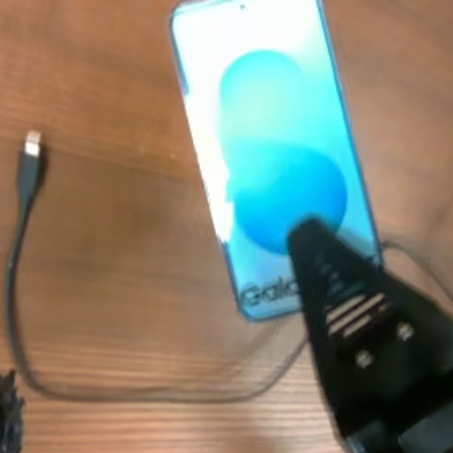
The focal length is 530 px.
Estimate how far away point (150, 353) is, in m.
0.371
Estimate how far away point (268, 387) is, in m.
0.433
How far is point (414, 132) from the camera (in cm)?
42.5
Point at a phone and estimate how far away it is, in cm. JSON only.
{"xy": [262, 90], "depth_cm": 23.2}
